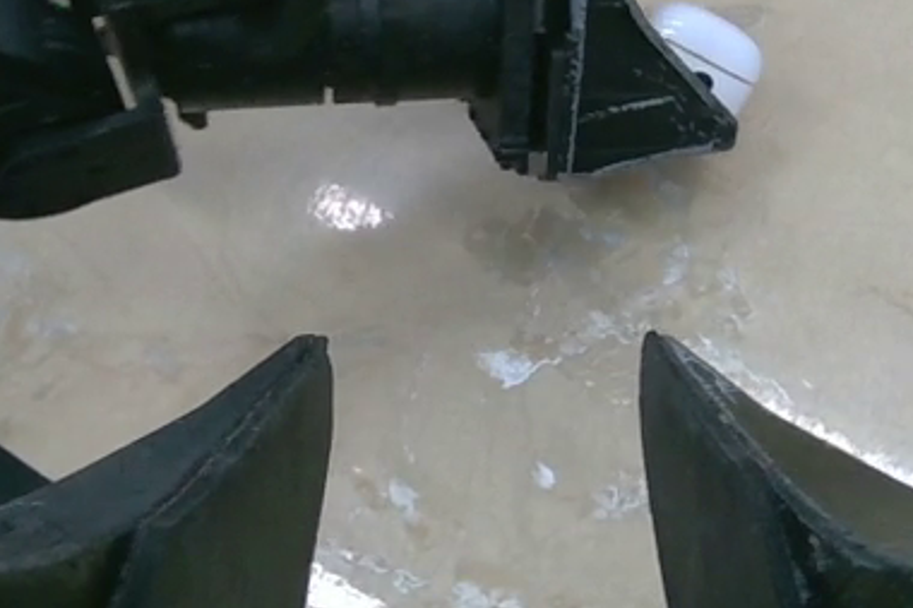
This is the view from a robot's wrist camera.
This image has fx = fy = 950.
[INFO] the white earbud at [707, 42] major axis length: 4.7 centimeters
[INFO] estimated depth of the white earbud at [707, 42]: 36.0 centimeters
